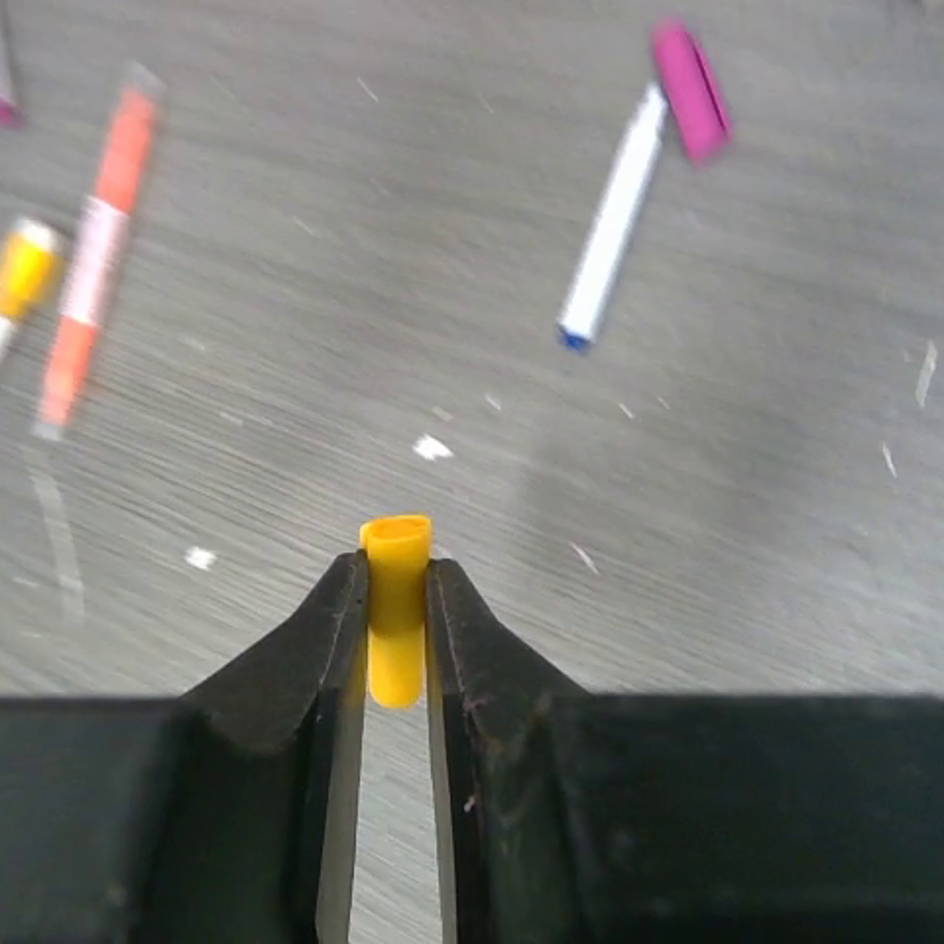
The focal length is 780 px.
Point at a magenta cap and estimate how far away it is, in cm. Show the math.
Position in the image: (687, 79)
Edges: (667, 97), (714, 81)
Span in the image = √((714 - 667)² + (97 - 81)²) = 50 px
Real span ≈ 1.4 cm
Distance from the camera = focal length × real span / span in the image = 780 × 1.4 / 50 = 21.8 cm
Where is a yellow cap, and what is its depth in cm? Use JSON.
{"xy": [394, 541], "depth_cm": 13.5}
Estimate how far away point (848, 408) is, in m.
0.232
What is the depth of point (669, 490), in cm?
25.1
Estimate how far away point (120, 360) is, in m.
0.319
